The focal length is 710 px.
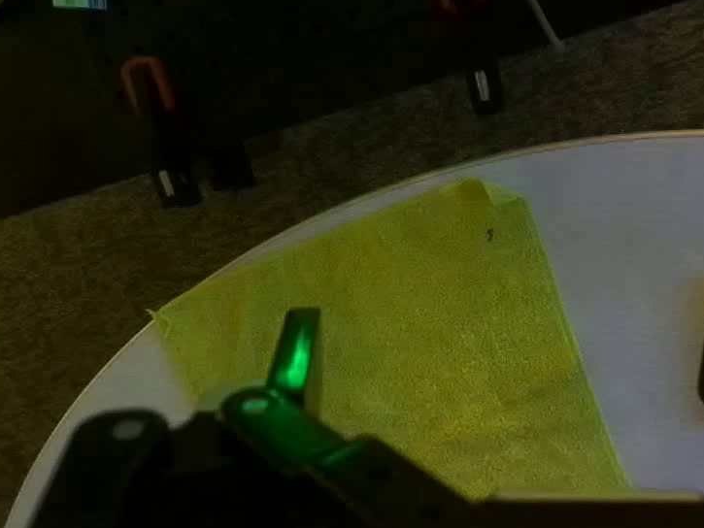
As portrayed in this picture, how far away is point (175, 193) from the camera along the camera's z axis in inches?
19.78

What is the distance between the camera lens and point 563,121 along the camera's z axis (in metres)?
1.164

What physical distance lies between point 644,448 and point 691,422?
0.135 ft

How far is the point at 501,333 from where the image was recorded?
544 mm

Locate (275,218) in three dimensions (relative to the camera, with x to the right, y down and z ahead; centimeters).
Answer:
(-14.4, -8.6, 135.0)

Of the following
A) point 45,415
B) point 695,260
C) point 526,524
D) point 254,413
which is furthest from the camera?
point 45,415

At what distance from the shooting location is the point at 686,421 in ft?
1.761

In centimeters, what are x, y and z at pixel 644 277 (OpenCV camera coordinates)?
(21.2, 0.9, 51.0)

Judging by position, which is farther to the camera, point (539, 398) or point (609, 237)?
point (539, 398)

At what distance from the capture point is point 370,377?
0.578 metres

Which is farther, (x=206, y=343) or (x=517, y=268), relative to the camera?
(x=206, y=343)

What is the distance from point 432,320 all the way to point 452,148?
0.730 meters

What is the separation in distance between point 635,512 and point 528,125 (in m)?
1.152

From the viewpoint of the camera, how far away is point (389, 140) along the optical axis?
1.254 m

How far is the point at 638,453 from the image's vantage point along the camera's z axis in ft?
1.814

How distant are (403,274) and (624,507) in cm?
45.8

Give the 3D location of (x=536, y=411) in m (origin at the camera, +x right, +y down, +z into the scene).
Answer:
(0.145, 0.115, 0.558)

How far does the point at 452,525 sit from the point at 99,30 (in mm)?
508

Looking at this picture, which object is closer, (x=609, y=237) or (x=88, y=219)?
(x=609, y=237)

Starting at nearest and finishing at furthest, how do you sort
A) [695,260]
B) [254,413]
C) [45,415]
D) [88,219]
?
[254,413] → [695,260] → [88,219] → [45,415]

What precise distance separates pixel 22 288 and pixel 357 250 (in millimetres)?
1204

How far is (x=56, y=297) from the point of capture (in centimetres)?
151.9

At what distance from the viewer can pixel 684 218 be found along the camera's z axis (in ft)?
1.615
